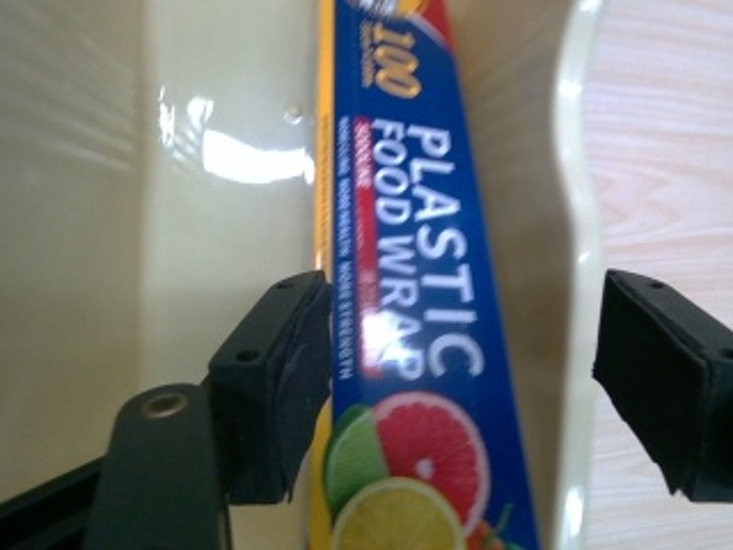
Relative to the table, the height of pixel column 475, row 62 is 3.6 in.
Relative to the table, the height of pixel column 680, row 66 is 0.0 in.
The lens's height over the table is 10.6 in.
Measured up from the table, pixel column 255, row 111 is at 0.0 in.
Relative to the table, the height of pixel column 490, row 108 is 4.2 in.
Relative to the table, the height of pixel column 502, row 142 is 4.5 in.
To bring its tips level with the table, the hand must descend 6.4 in.
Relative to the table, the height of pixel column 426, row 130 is 4.2 in.
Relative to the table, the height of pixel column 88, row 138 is 2.1 in.
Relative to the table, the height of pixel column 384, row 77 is 3.7 in.
